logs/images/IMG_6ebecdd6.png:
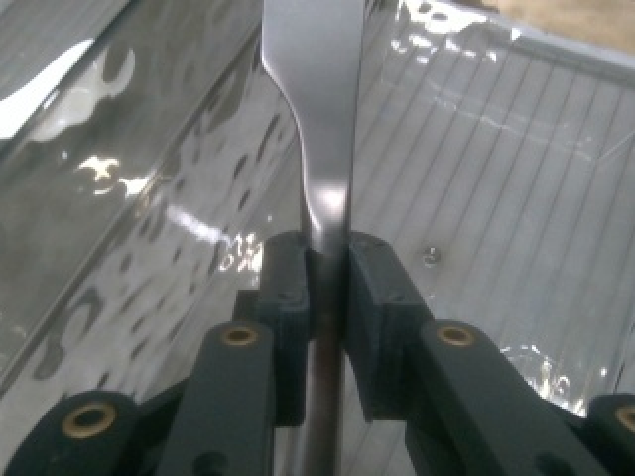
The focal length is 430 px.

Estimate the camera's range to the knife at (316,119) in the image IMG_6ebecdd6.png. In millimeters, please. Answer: That's 85 millimeters.
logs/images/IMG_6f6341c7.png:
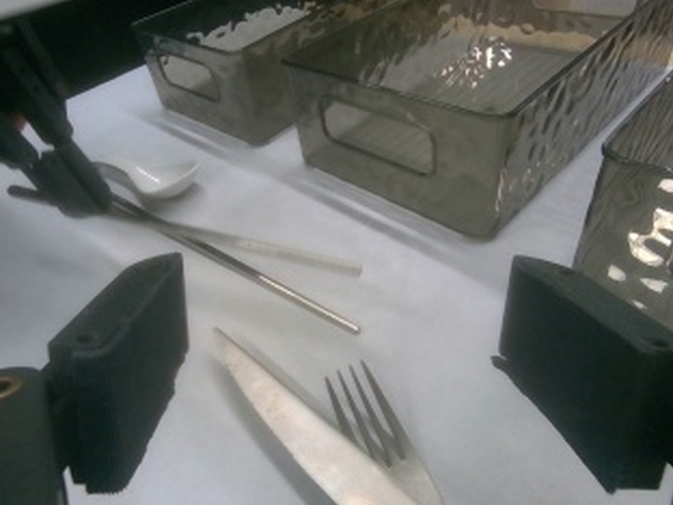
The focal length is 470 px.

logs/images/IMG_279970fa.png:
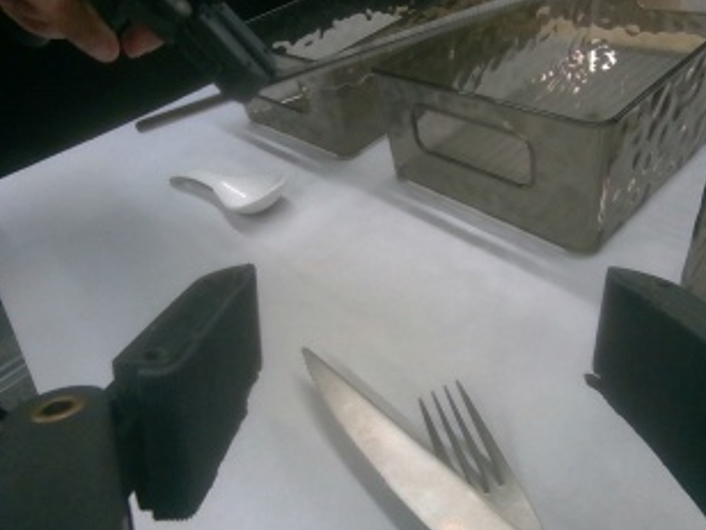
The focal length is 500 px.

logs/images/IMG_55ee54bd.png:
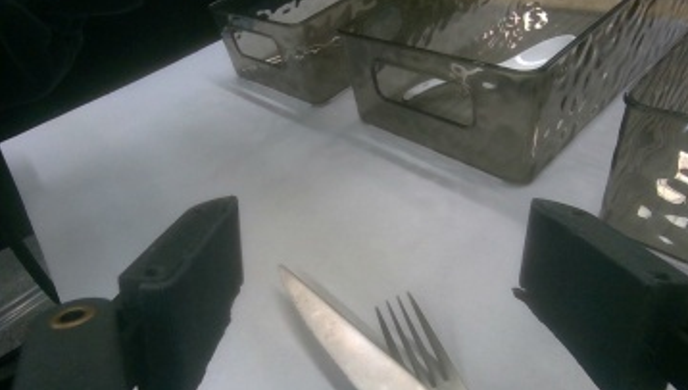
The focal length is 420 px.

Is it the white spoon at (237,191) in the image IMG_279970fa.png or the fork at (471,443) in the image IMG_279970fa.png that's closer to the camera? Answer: The fork is the nearer one.
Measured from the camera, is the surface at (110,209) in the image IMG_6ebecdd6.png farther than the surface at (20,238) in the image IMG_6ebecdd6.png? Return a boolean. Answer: True
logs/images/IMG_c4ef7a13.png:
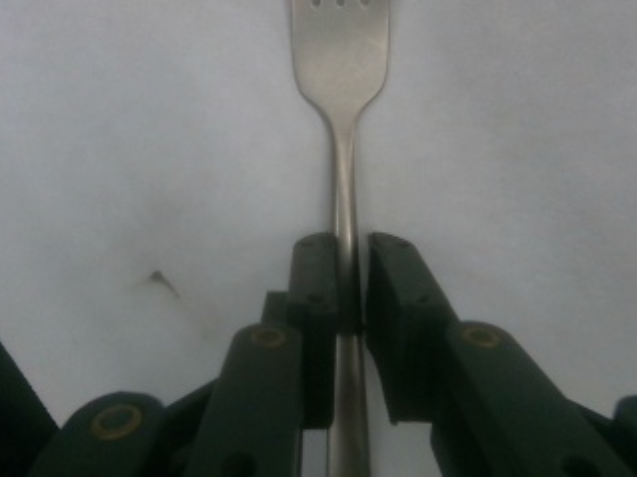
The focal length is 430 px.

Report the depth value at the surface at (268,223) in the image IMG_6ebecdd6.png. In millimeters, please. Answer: Around 181 millimeters.
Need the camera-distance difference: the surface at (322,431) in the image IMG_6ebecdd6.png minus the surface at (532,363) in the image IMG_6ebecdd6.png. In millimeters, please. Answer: Close to -69 millimeters.
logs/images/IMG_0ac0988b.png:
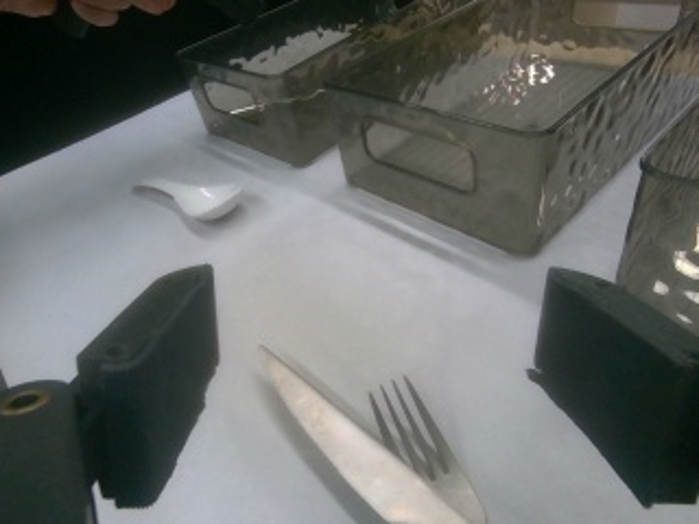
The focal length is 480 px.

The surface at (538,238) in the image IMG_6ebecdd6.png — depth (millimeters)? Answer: That's 180 millimeters.
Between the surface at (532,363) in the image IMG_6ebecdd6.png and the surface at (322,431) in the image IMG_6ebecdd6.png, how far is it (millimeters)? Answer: Roughly 103 millimeters.
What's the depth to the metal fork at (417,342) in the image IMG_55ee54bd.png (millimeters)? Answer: The camera is 189 millimeters from the metal fork at (417,342) in the image IMG_55ee54bd.png.
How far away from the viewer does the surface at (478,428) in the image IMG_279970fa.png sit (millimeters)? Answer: That's 196 millimeters.
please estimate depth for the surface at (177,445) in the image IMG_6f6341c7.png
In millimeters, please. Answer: Close to 195 millimeters.
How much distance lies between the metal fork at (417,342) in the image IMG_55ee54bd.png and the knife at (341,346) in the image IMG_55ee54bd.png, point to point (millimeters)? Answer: The distance is about 35 millimeters.
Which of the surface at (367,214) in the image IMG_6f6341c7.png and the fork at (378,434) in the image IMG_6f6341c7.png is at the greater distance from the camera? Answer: The surface at (367,214) in the image IMG_6f6341c7.png is farther.
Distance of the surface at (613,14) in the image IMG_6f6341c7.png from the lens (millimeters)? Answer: 387 millimeters or so.
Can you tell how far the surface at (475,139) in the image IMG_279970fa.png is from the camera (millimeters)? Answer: Roughly 266 millimeters from the viewpoint.
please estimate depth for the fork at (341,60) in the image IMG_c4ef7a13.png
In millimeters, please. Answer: 92 millimeters.
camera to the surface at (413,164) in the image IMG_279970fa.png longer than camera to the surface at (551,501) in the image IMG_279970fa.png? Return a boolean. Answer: True
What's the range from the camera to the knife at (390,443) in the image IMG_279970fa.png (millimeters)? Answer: Approximately 187 millimeters.
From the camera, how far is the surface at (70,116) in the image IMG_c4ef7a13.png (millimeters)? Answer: I'd estimate 110 millimeters.
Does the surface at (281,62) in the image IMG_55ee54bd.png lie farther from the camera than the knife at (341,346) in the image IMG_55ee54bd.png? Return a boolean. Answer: True
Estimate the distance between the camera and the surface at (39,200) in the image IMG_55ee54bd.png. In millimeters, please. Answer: Somewhere near 357 millimeters.
